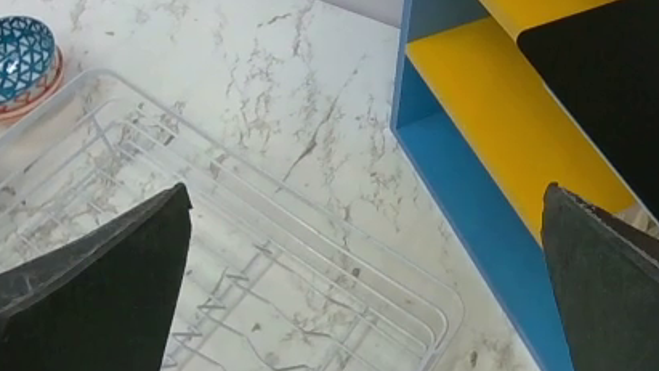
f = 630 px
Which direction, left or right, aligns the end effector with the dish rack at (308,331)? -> left
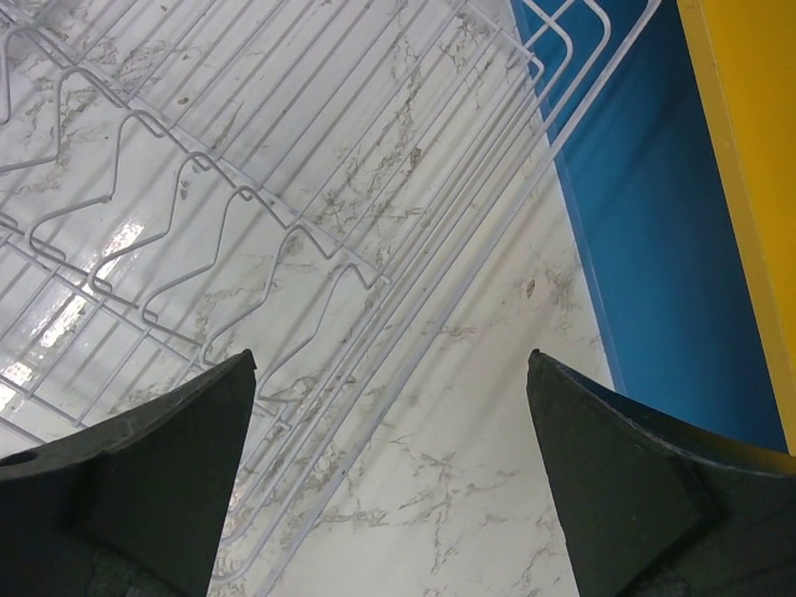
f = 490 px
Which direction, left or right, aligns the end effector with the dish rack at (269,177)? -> left
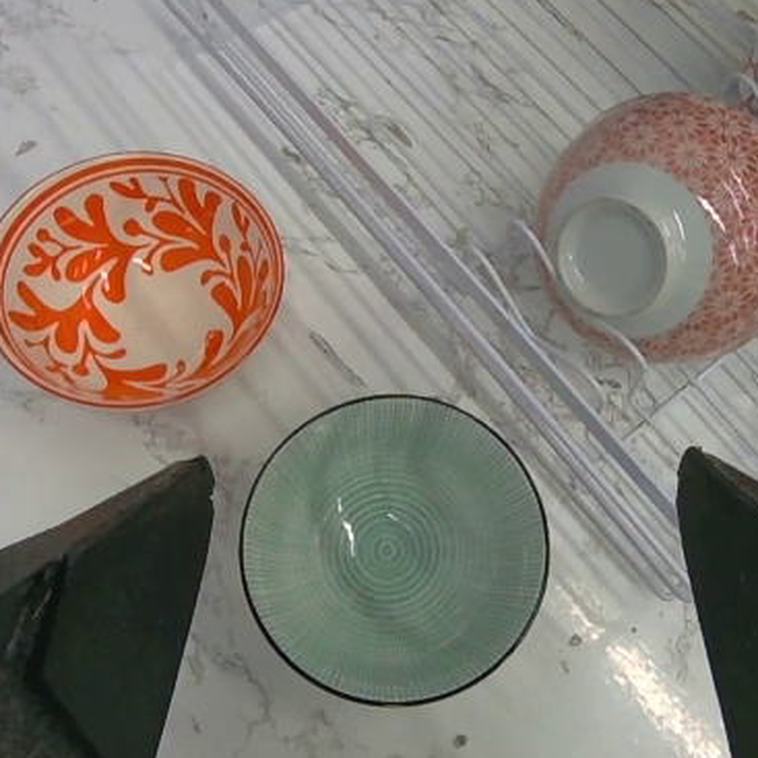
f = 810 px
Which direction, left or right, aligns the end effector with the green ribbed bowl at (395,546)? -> left
